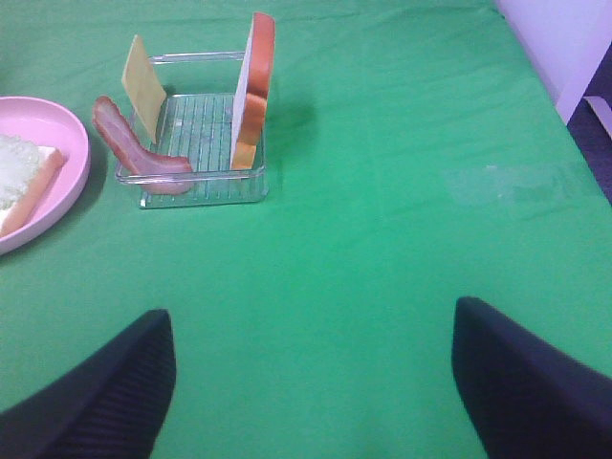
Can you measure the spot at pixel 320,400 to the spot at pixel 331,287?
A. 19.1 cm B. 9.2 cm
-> B
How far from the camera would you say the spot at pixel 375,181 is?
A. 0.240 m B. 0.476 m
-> B
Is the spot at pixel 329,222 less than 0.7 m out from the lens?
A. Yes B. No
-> A
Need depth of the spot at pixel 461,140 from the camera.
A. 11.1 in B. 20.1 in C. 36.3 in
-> B
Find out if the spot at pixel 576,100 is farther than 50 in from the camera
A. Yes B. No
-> B
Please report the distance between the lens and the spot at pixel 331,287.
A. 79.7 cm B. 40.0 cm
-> B
